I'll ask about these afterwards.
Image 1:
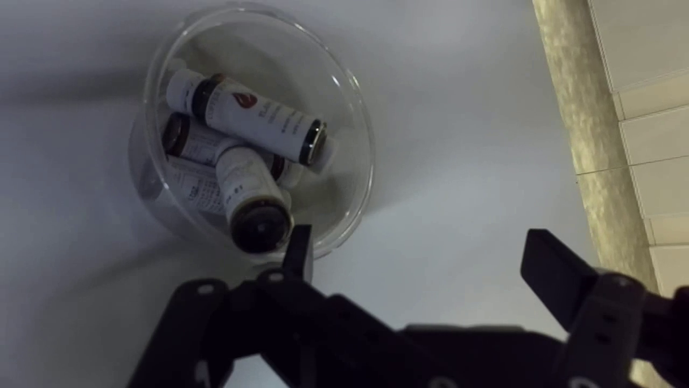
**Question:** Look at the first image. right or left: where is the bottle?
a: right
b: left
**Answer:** b

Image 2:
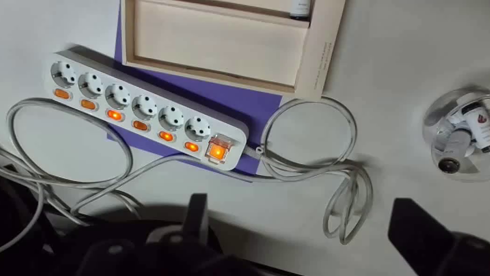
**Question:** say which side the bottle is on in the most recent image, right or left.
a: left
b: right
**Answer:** b

